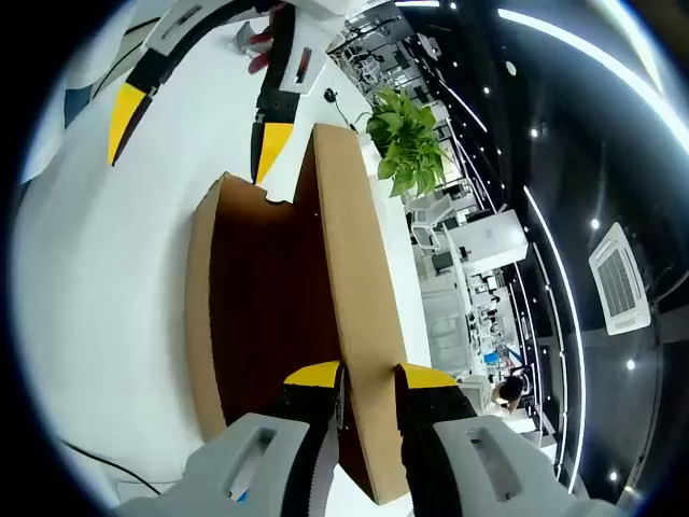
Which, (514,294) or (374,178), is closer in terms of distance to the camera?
(374,178)

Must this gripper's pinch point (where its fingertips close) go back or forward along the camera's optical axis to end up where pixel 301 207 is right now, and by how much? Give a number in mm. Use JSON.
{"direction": "forward", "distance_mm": 147}

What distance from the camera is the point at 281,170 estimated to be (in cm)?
42.6

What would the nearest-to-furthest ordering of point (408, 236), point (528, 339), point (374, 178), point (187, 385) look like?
point (187, 385), point (374, 178), point (408, 236), point (528, 339)

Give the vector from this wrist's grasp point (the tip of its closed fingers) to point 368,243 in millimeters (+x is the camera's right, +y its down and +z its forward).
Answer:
(-4, -69, 20)

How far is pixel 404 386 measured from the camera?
91 millimetres

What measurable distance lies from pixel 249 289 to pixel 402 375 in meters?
0.255

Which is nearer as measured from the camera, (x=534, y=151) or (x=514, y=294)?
(x=534, y=151)

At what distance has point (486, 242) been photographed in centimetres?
480.6

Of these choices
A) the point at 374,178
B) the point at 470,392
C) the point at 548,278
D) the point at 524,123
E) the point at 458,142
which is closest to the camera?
the point at 374,178

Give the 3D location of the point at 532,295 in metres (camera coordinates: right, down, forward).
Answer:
(4.270, 0.770, 4.353)

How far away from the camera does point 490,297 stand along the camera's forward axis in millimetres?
4984

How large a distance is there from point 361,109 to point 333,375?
1.513 meters

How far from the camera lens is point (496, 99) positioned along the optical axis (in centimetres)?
288.1

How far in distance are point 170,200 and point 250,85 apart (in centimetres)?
40.2

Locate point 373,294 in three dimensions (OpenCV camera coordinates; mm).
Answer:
(9, 18, 138)

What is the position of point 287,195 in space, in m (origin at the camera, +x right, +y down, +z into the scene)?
(-0.141, -0.138, 0.426)

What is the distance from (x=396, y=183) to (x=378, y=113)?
22.3 centimetres

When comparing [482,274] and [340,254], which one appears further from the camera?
[482,274]

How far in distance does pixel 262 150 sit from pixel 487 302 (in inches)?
233.26

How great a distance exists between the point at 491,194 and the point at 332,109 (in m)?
5.509

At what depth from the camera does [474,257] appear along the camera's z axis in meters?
4.879

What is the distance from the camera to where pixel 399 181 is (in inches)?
25.50

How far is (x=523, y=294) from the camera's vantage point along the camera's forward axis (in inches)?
178.89

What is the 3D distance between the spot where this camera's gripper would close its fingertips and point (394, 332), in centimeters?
1.9

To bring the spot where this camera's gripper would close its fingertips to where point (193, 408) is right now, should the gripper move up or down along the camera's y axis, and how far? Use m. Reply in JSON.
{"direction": "down", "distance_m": 0.107}

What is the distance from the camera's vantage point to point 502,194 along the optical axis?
4.742 m
